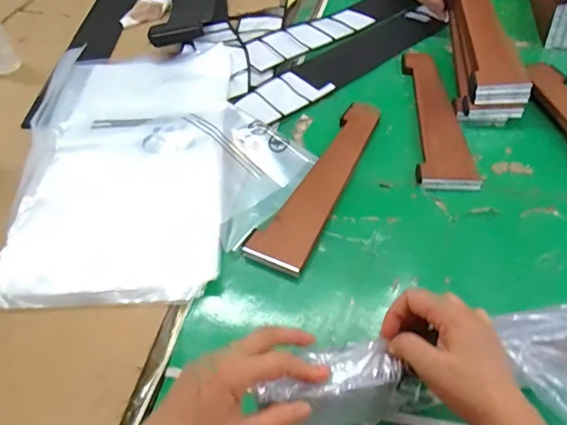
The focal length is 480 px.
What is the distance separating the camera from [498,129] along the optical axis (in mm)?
720

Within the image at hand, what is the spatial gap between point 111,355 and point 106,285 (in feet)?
0.30

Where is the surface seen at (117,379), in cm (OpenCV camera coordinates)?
(-17.2, 17.4, 49.4)

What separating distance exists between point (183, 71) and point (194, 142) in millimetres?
211

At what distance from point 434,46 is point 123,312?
697 millimetres

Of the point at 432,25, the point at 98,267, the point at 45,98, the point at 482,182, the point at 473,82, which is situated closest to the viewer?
the point at 98,267

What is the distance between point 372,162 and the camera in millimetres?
686

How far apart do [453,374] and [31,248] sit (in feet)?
1.71

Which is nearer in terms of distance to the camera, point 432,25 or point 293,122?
point 293,122

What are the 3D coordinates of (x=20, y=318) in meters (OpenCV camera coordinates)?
(-0.307, 0.124, 0.556)

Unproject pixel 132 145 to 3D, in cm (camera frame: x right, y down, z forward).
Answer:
(-22.4, -10.0, 70.7)

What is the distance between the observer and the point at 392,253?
58.6 cm

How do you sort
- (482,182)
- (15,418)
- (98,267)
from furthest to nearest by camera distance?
(482,182) → (98,267) → (15,418)

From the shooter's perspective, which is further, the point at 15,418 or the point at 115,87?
the point at 115,87

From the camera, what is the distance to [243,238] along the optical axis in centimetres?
61.1

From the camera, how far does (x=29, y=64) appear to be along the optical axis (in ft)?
3.02

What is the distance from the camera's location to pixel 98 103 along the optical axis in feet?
2.56

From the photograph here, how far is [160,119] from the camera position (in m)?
0.74

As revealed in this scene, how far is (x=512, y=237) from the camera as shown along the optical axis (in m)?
0.58

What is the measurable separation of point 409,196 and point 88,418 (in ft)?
1.50

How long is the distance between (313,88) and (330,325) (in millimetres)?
449

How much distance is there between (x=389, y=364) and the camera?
41.5 centimetres
